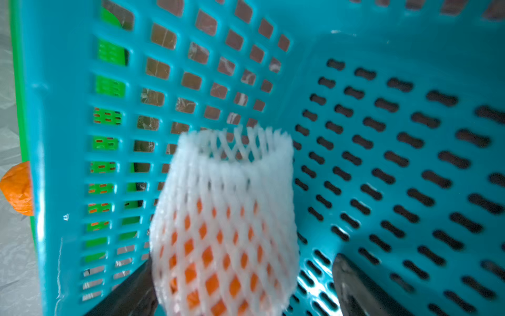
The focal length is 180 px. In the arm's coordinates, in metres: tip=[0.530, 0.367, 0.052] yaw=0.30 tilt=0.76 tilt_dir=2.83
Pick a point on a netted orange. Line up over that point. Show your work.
Netted orange: pixel (213, 246)
Going straight down, the gripper lands at: (247, 260)
Gap right in the image ≈ 0.006 m (measured in the arm's xy plane; from this camera angle, the point appears left of the landing spot)
Gap up in the image ≈ 0.021 m
Image right, in the arm's axes = (cos(yaw), sin(yaw)) = (cos(0.30), sin(0.30)) = (0.955, 0.296)
Image up, in the arm's axes = (-sin(yaw), cos(yaw)) = (-0.296, 0.955)
Move = gap right * image right + gap up * image up = 0.006 * (0.955, 0.296) + 0.021 * (-0.296, 0.955) = (0.000, 0.022) m
Goal = tip + move = (0.530, 0.367) + (0.000, 0.022) = (0.530, 0.389) m
Length of the move = sqrt(0.000^2 + 0.022^2) = 0.022 m
Already lined up (within 0.02 m)? 0.022 >= 0.02, so no
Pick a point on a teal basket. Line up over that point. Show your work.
Teal basket: pixel (396, 123)
Going straight down, the gripper lands at: (247, 260)
Gap right in the image ≈ 0.059 m
Gap up in the image ≈ 0.066 m
Image right, in the arm's axes = (cos(yaw), sin(yaw)) = (cos(0.30), sin(0.30)) = (0.955, 0.296)
Image up, in the arm's axes = (-sin(yaw), cos(yaw)) = (-0.296, 0.955)
Move = gap right * image right + gap up * image up = 0.059 * (0.955, 0.296) + 0.066 * (-0.296, 0.955) = (0.037, 0.080) m
Goal = tip + move = (0.530, 0.367) + (0.037, 0.080) = (0.567, 0.447) m
Length of the move = sqrt(0.037^2 + 0.080^2) = 0.088 m
Already lined up (within 0.02 m)? 0.088 >= 0.02, so no
